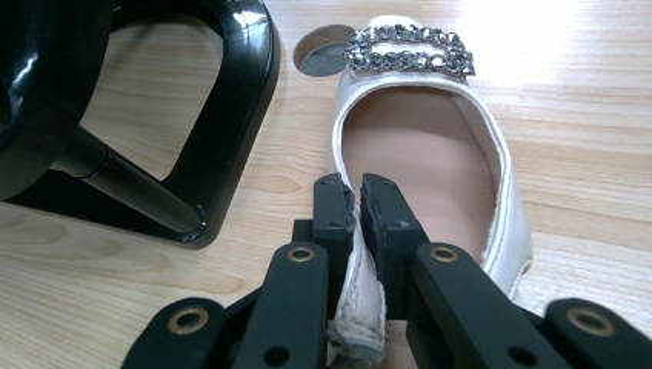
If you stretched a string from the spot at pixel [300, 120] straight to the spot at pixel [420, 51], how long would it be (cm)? 8.5 cm.
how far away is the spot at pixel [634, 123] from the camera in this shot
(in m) 0.160 m.
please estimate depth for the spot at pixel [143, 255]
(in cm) 19.1 cm.
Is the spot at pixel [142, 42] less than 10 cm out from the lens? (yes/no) No.
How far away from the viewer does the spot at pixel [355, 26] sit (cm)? 23.6 cm.
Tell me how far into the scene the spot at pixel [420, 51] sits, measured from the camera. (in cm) 15.2 cm.
